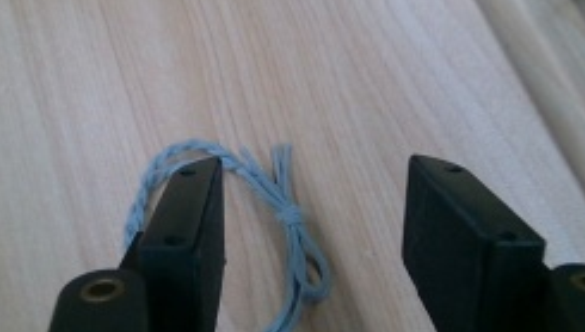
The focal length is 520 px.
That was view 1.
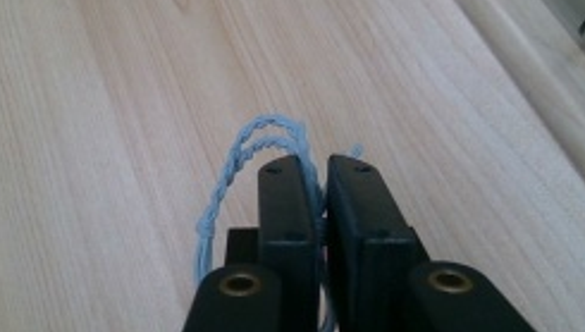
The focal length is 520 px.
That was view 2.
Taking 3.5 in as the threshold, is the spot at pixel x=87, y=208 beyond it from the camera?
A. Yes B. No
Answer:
A
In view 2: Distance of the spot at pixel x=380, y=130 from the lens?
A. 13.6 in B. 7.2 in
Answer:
B
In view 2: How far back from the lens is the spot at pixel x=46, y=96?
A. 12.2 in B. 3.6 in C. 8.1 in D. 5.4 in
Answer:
C
